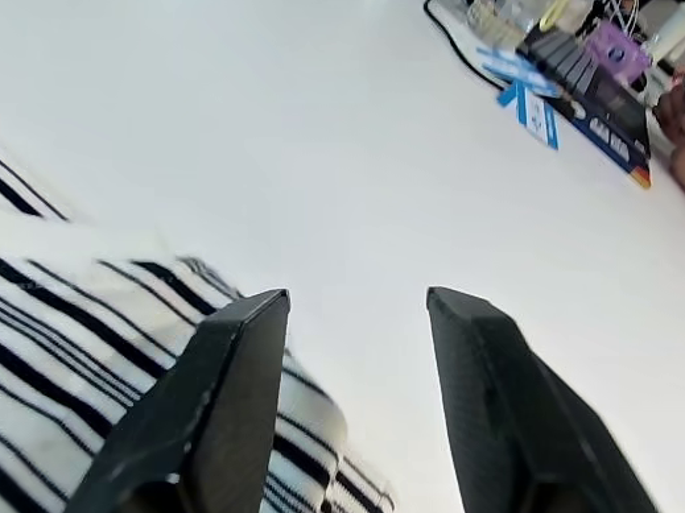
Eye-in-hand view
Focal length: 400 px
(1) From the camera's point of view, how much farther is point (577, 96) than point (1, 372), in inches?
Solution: 15.8 inches
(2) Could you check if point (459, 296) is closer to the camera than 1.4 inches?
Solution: no
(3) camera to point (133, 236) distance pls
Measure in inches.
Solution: 5.5 inches
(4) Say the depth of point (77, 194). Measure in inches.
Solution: 5.5 inches
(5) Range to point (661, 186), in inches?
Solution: 20.1 inches
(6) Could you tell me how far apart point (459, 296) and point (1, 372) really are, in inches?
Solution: 4.4 inches
